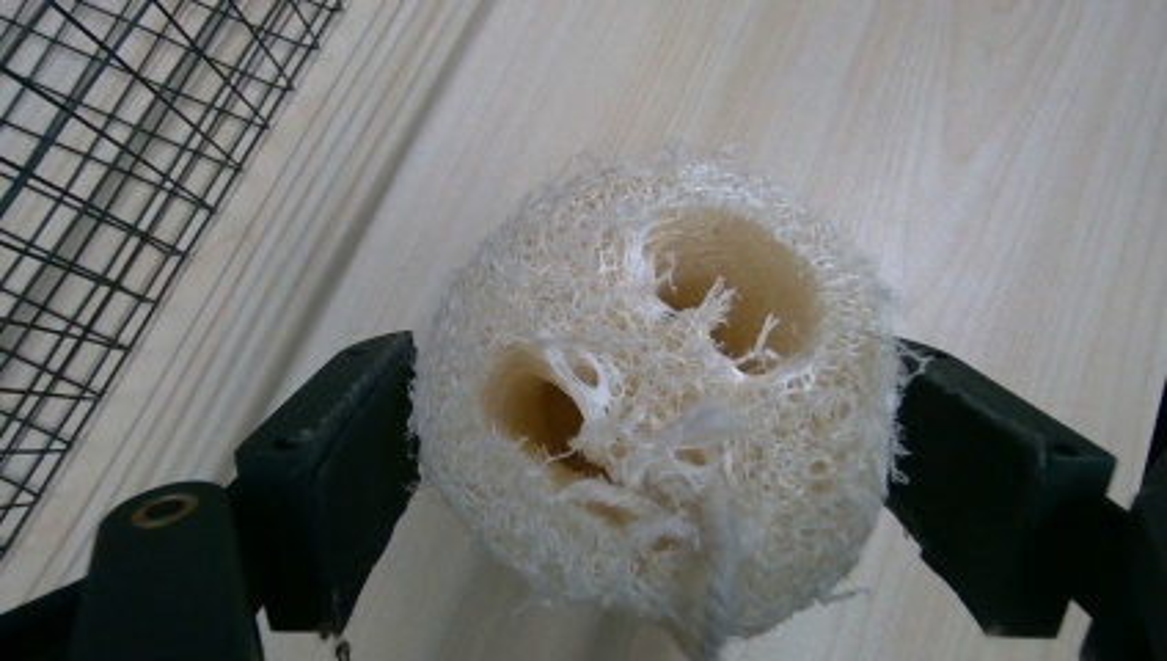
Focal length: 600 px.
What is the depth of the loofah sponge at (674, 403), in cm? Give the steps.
Real size ~ 5.9 cm
Opposite edges: (485, 243), (857, 557)
Size in the image = sqrt((857 - 485)**2 + (557 - 243)**2) = 487 px
Distance from the camera = focal length * real size / size in the image = 600 * 5.9 / 487 = 7.3 cm
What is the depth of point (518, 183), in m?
0.16
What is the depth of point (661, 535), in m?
0.07
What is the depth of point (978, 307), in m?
0.16
